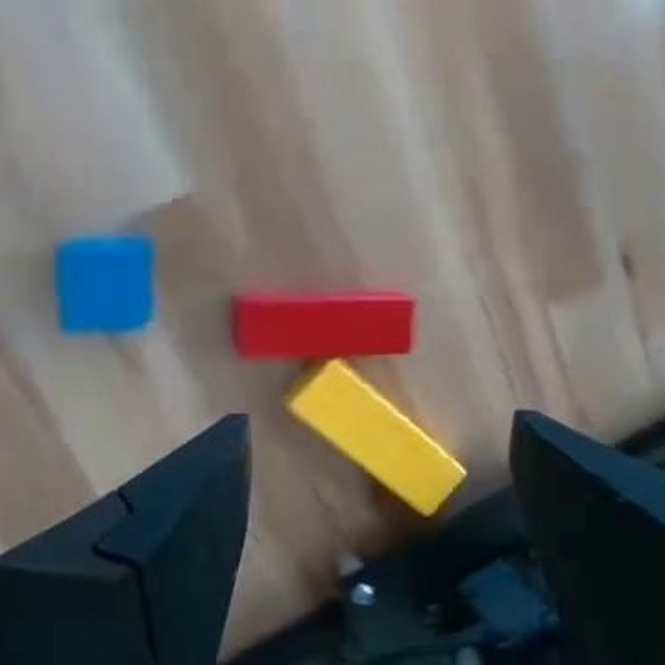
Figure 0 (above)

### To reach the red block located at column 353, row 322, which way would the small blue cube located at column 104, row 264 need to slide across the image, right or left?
right

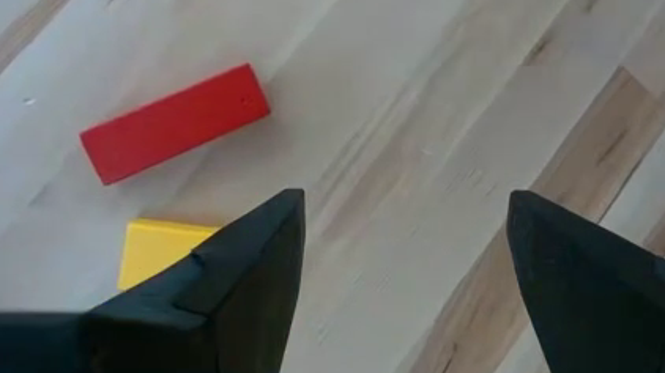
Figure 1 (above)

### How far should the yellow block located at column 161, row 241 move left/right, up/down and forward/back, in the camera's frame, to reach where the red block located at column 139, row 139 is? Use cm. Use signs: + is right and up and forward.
(-0.8, +4.3, -0.2)

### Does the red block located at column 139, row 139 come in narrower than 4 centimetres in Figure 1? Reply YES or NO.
YES.

